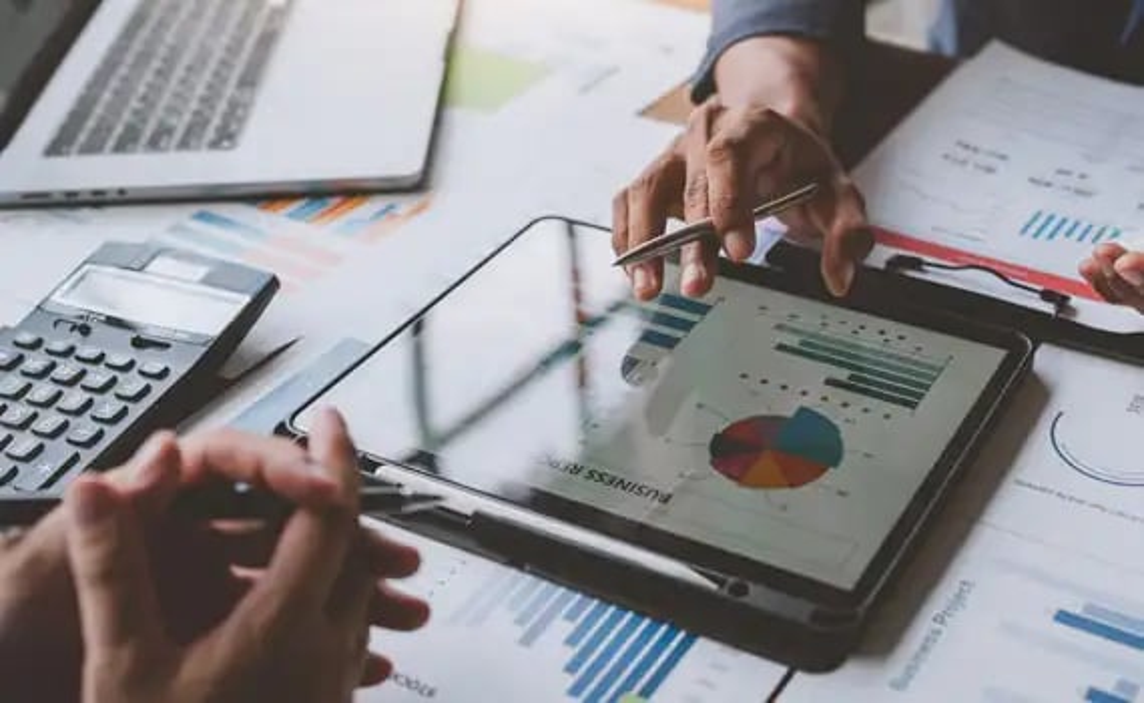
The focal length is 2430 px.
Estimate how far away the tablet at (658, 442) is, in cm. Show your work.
Endpoints: (287, 424), (1028, 340)
Actual span ~ 34.0 cm
Span in pixels = sqrt((1028 - 287)**2 + (424 - 340)**2) = 746 px
Distance from the camera = focal length * actual span / span in pixels = 2430 * 34.0 / 746 = 110.8 cm
